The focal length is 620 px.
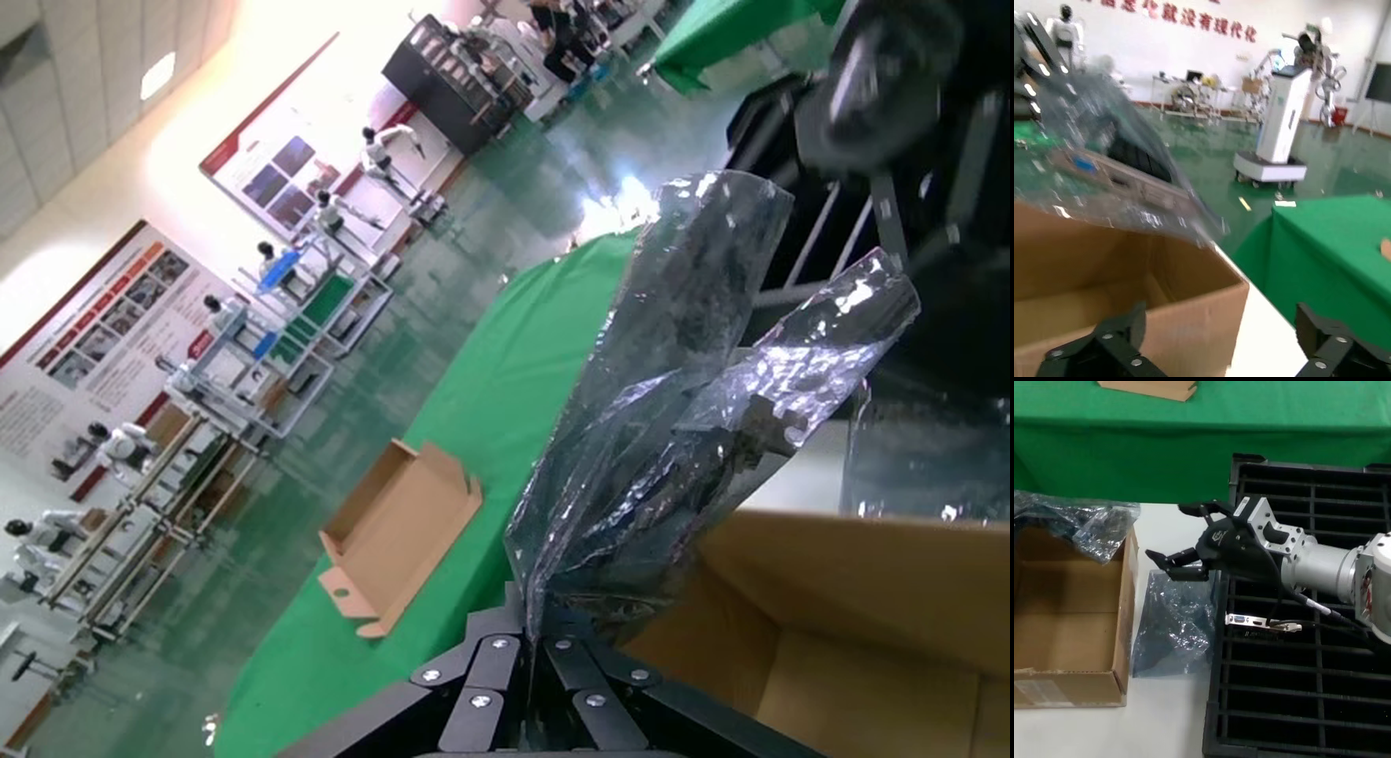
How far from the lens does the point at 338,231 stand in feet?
23.978

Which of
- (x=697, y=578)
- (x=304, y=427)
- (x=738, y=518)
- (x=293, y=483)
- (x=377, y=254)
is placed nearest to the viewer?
(x=738, y=518)

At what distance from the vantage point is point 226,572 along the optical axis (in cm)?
498.4

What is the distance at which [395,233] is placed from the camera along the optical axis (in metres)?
7.641

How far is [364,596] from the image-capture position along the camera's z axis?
98.5 cm

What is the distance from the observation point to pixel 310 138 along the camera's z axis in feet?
25.001

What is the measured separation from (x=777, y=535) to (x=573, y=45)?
6.688 metres

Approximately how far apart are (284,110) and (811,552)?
839.5 centimetres

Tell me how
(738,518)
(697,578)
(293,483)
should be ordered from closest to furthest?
(738,518)
(697,578)
(293,483)

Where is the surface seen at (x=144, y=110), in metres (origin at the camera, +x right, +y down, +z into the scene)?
(-4.003, -2.974, 6.880)

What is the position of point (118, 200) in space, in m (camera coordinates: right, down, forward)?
(-4.262, -1.962, 6.817)

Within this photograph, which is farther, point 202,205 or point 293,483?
point 202,205

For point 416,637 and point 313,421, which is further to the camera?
point 313,421

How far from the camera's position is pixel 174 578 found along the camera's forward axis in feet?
19.694

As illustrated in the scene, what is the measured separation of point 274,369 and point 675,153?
4673 mm

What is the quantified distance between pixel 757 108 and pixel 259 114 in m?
8.006

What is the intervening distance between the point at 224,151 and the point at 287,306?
84.31 inches

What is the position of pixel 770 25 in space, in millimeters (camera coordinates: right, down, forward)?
(698, -905, 1583)

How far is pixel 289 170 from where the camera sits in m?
7.517

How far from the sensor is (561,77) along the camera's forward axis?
6.370 metres

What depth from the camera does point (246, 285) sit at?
7.292 m

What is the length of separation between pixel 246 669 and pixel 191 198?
7.190 m

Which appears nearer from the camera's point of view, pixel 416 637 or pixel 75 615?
pixel 416 637
